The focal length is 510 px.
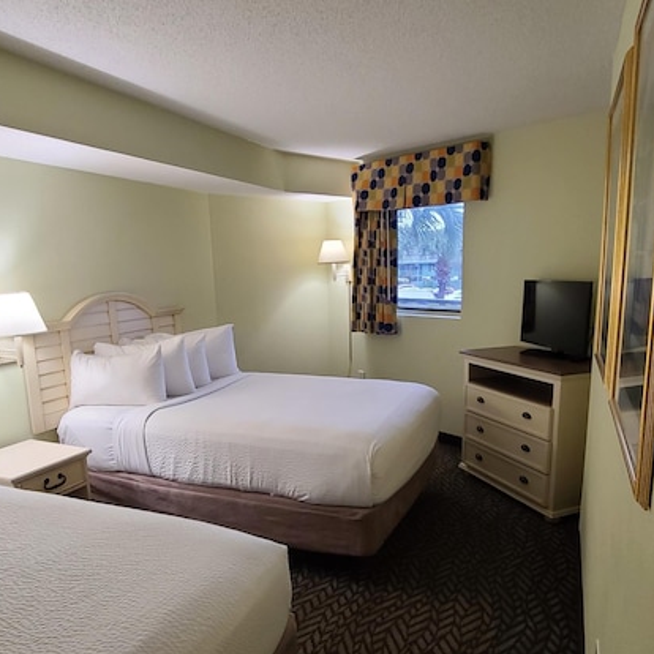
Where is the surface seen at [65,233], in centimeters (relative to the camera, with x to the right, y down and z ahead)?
(-161, -57, 323)

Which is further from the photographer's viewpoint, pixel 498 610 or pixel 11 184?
pixel 11 184

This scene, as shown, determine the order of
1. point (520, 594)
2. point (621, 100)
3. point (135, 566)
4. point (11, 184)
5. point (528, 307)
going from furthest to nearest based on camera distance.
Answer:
point (528, 307) → point (11, 184) → point (520, 594) → point (621, 100) → point (135, 566)

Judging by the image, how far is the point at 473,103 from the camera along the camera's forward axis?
10.1ft

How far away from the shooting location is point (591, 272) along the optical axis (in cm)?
325

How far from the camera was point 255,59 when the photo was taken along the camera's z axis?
2398mm

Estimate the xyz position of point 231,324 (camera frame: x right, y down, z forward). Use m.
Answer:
(-0.80, 0.00, 4.30)

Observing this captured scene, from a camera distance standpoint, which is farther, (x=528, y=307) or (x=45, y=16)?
(x=528, y=307)

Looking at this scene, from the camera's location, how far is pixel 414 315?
448 centimetres

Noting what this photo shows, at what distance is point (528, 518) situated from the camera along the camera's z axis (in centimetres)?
288

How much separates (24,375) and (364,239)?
9.39 feet

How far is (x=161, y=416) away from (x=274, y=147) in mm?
2329

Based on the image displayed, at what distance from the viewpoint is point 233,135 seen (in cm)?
369

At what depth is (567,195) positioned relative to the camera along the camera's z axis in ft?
11.0

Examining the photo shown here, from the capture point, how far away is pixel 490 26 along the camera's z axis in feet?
6.93

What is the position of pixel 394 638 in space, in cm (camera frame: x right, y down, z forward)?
(27, 128, 198)

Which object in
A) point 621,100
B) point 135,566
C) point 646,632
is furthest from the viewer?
point 621,100

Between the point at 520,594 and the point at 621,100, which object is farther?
the point at 520,594

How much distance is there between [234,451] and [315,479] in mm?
461

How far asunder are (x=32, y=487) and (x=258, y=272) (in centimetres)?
279

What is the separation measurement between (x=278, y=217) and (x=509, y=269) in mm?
2222

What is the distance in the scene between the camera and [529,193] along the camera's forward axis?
357cm

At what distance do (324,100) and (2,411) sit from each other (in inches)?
99.3
